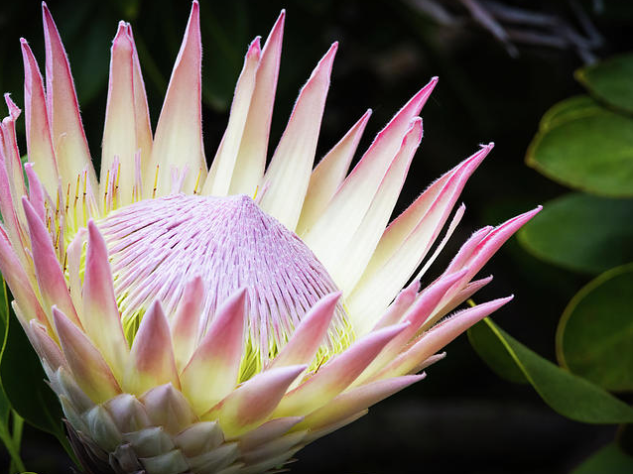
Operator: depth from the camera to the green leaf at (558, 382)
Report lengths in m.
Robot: Roughly 0.371 m
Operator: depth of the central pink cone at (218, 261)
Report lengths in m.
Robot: Roughly 0.337 m
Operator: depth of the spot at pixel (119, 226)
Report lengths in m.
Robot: Roughly 0.349 m
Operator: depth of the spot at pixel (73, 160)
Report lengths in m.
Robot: Roughly 0.350 m
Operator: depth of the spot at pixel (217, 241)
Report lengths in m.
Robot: Roughly 0.337 m
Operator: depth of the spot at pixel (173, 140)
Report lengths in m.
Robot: Roughly 0.365 m
